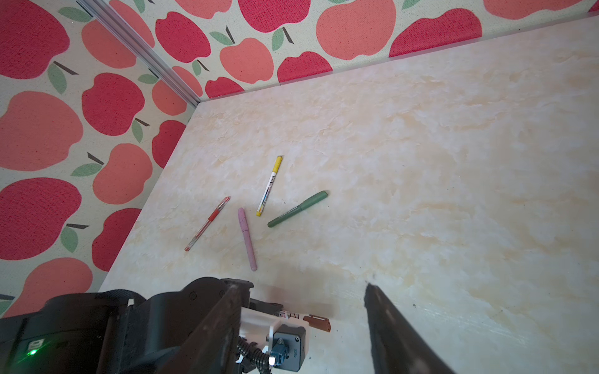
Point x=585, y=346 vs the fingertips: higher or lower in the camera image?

lower

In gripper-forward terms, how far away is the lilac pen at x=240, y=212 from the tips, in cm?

33.0 cm

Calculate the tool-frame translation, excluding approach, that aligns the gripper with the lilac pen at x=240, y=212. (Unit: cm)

left: 13.6 cm, down: 19.1 cm

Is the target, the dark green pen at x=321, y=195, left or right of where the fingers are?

right

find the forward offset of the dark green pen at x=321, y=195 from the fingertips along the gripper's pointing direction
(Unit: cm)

28.8 cm

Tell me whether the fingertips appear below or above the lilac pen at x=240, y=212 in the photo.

below

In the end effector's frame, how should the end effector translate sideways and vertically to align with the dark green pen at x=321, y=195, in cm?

right: 4.1 cm, down: 12.5 cm

